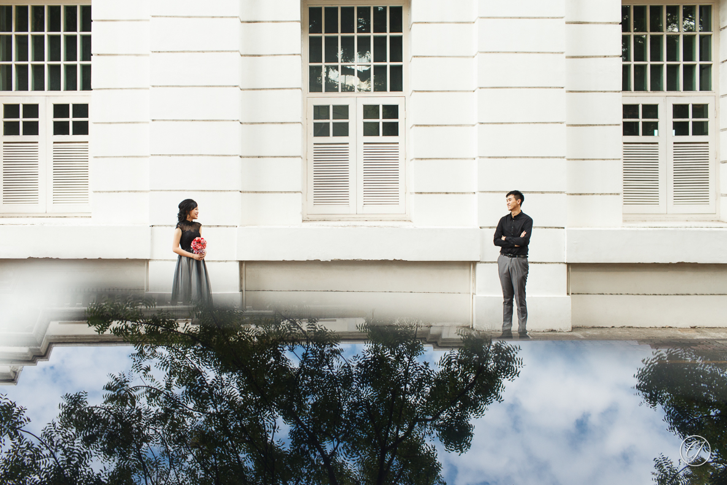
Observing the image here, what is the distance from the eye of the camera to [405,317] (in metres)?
1.28

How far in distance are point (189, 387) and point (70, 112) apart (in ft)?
28.3

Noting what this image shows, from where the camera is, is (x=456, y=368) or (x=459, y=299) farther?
(x=459, y=299)

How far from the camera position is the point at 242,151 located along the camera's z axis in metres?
7.51

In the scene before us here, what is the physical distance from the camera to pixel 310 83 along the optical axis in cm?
811

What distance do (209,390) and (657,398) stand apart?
3.26 feet

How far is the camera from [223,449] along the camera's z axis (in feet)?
3.53

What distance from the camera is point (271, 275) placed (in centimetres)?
752

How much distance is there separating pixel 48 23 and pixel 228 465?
945cm

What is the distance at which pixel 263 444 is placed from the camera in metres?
1.08

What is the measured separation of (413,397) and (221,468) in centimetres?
44

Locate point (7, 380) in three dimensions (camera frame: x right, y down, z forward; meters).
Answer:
(-0.79, 0.31, 1.10)

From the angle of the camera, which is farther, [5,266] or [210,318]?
[5,266]

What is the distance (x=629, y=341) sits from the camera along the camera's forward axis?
53.1 inches

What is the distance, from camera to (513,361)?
3.75 feet

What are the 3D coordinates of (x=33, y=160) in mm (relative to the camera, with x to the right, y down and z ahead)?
(-5386, -1337, 8087)

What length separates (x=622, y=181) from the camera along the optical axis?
764 cm

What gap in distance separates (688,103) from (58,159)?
33.7ft

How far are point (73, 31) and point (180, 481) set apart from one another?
9243 mm

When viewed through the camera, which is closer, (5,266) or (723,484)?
(723,484)

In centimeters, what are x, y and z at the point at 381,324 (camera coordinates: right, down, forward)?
(4, 20, 121)
